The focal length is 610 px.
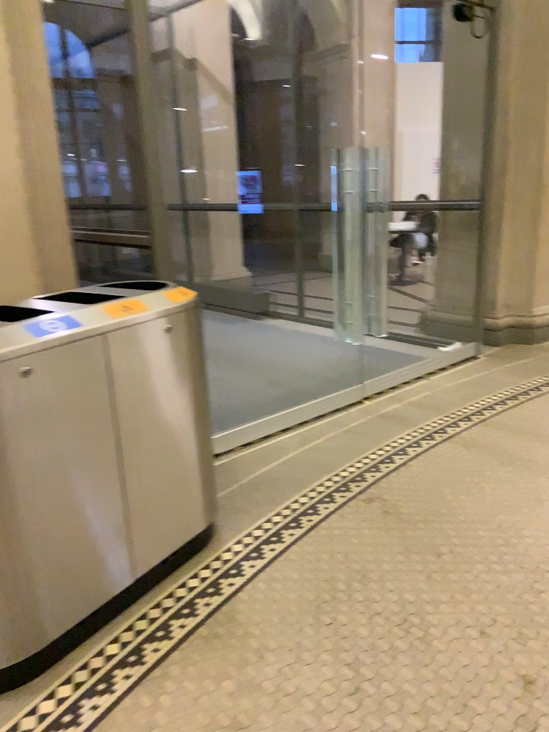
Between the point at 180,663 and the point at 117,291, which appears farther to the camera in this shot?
the point at 117,291

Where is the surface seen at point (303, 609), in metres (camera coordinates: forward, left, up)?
(1.99, -0.10, -0.82)

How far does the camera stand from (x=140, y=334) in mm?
1963

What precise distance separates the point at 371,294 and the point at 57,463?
259cm

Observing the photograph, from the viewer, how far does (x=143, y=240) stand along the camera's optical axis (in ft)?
8.71

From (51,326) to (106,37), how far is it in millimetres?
1419

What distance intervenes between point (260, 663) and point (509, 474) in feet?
5.13

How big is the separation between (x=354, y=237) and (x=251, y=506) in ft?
6.10

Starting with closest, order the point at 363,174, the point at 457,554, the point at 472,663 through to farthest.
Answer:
the point at 472,663, the point at 457,554, the point at 363,174

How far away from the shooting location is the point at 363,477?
9.37 feet

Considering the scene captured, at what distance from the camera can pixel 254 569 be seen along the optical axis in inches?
86.8

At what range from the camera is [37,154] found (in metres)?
2.38

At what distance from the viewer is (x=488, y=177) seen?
4789 millimetres

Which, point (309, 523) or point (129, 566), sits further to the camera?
point (309, 523)

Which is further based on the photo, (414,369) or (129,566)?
(414,369)

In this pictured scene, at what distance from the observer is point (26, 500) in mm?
1660

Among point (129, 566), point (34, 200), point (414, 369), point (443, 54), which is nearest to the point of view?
point (129, 566)

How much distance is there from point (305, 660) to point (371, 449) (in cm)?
149

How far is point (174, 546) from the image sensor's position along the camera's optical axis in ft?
7.38

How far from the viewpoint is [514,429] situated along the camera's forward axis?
129 inches

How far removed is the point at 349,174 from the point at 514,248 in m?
1.90

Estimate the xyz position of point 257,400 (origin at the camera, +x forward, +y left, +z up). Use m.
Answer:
(3.88, 0.10, -0.27)

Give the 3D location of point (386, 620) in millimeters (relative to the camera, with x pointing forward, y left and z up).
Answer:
(1916, -356, -829)
